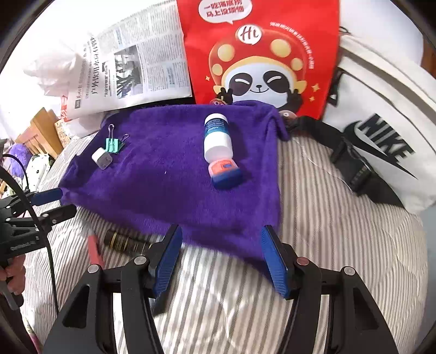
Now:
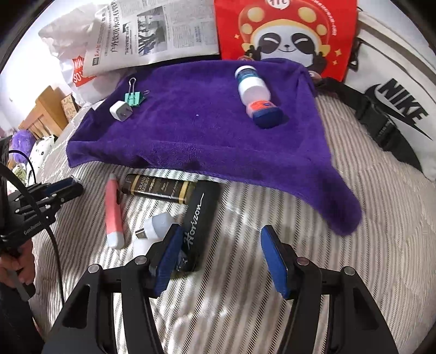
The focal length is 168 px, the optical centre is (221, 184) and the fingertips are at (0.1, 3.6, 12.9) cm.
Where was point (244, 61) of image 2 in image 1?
[216, 105]
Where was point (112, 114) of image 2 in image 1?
[95, 161]
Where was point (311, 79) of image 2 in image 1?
[283, 122]
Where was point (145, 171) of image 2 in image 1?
[120, 229]
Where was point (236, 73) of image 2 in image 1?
[205, 122]
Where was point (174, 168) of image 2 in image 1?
[143, 229]
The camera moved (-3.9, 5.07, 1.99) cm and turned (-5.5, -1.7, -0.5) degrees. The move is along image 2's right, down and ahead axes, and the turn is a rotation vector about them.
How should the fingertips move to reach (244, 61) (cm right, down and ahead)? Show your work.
In image 1: (216, 105)
Lens distortion: too large to triangulate
Depth by eye ≈ 21.8 cm
Right of the camera ≈ 3.7 cm
Down from the camera ≈ -20.1 cm
From the fingertips = (right, down, depth) − fingertips = (3.7, -20.1, 21.8) − (0.1, 3.6, 12.9) = (3.6, -23.7, 8.9) cm
Between the fingers? no
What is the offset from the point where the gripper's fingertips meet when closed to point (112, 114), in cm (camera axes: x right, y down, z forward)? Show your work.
In image 1: (95, 161)
Lens distortion: too large to triangulate
Depth by eye ≈ 21.5 cm
Right of the camera ≈ -17.8 cm
Down from the camera ≈ -11.6 cm
From the fingertips = (right, down, depth) − fingertips = (-17.8, -11.6, 21.5) − (0.1, 3.6, 12.9) = (-17.9, -15.2, 8.6) cm
Between the fingers? no
